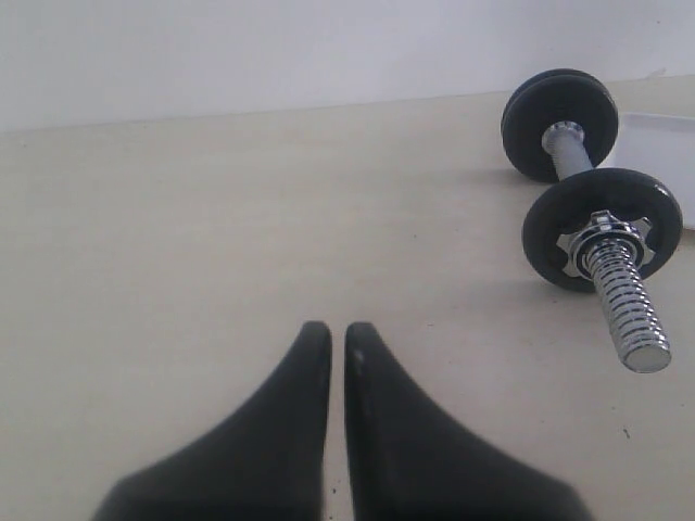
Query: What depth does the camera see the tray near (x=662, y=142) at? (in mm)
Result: Approx. 499 mm.
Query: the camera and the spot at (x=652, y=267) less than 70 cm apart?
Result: Yes.
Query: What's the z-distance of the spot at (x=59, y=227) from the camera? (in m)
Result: Approx. 0.500 m.
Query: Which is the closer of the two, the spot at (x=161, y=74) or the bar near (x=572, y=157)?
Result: The bar near (x=572, y=157).
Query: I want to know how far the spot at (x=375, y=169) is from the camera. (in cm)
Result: Approx. 53.6 cm.
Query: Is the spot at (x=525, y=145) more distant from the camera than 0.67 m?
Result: No.
